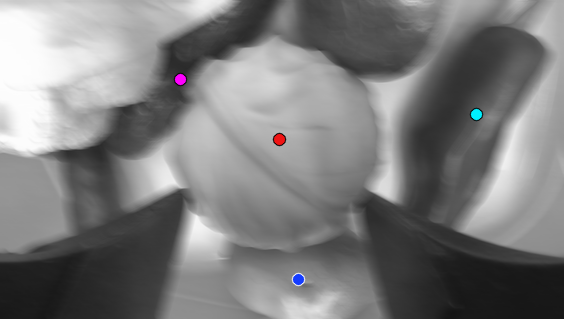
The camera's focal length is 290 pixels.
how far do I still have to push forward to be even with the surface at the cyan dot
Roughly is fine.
3 cm
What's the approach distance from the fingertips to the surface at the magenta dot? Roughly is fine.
4 cm
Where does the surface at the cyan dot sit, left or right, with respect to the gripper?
right
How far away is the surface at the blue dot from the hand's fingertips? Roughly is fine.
5 cm
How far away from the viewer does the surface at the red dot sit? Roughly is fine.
11 cm
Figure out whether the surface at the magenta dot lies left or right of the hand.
left
